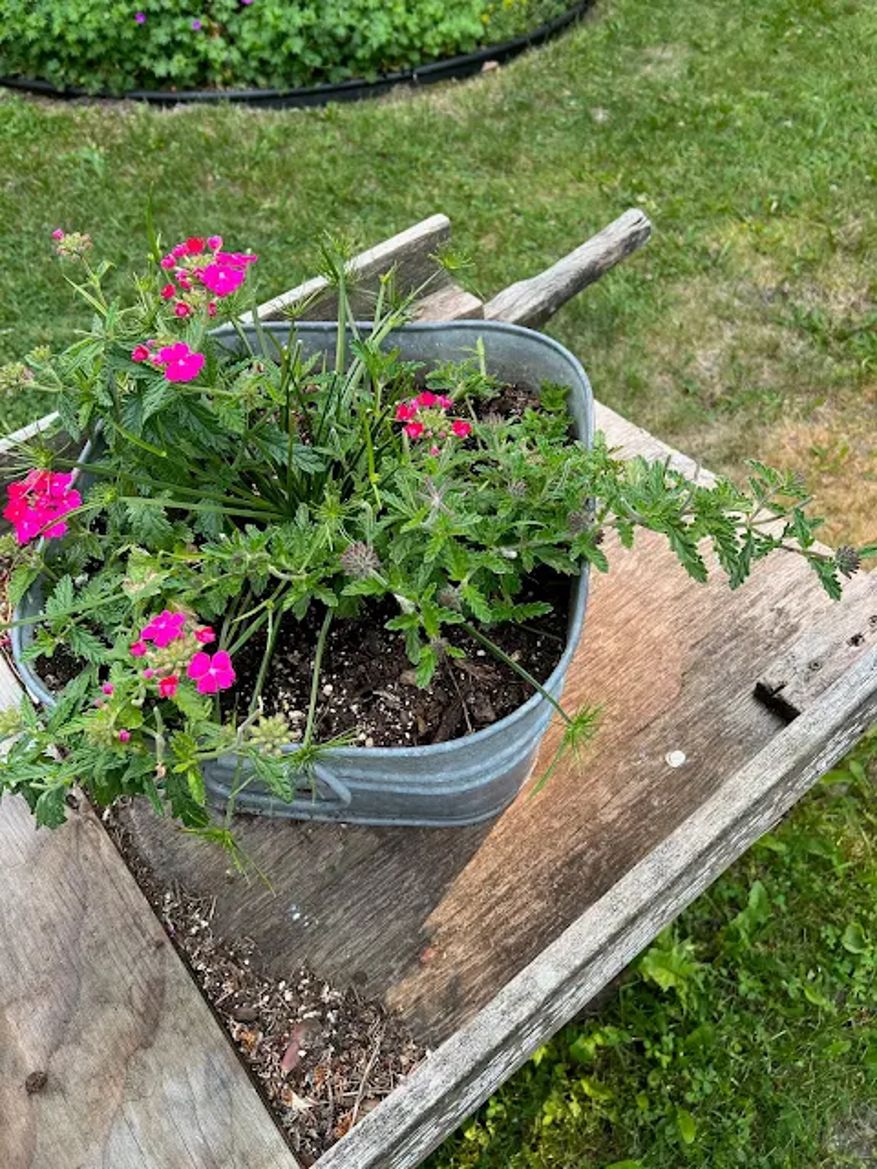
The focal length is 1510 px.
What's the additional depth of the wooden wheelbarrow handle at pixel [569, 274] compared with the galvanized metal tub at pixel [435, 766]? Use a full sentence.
With the galvanized metal tub at pixel [435, 766] set to zero depth, the wooden wheelbarrow handle at pixel [569, 274] sits at 43 cm.

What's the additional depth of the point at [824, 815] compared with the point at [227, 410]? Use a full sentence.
With the point at [227, 410] set to zero depth, the point at [824, 815] sits at 66 cm.

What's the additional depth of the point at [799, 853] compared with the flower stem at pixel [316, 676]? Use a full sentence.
With the flower stem at pixel [316, 676] set to zero depth, the point at [799, 853] sits at 62 cm.

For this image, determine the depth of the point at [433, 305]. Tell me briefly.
The point at [433, 305] is at a depth of 156 cm.

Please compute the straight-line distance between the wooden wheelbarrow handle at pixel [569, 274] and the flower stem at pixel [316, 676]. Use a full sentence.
From the wooden wheelbarrow handle at pixel [569, 274] to the flower stem at pixel [316, 676] it is 63 cm.

